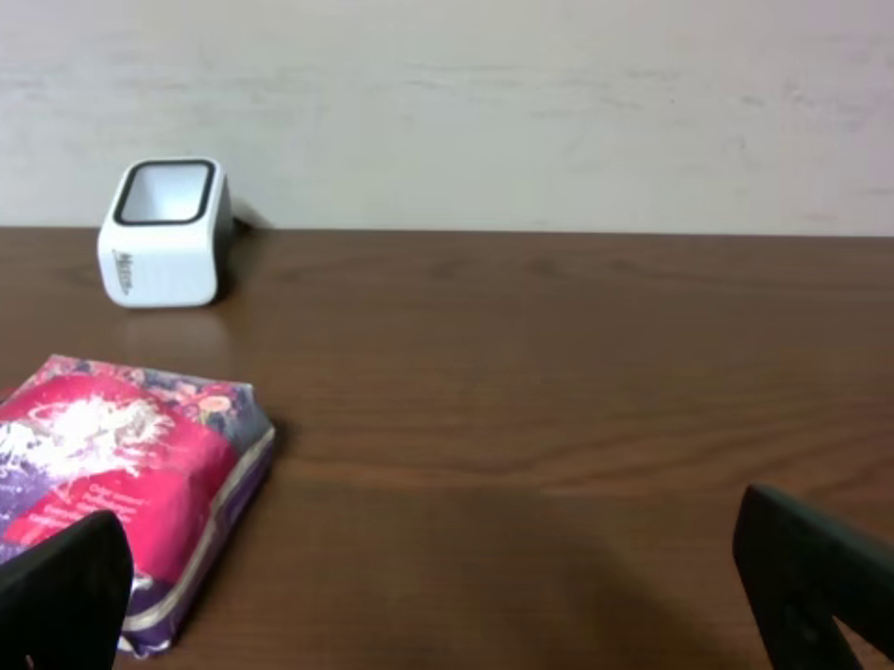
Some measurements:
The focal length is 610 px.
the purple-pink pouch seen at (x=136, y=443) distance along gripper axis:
14 cm.
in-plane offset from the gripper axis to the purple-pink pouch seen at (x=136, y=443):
Left: 12 cm; down: 8 cm.
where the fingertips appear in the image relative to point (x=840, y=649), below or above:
Above.
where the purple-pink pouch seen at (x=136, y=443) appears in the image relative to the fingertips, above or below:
Above.
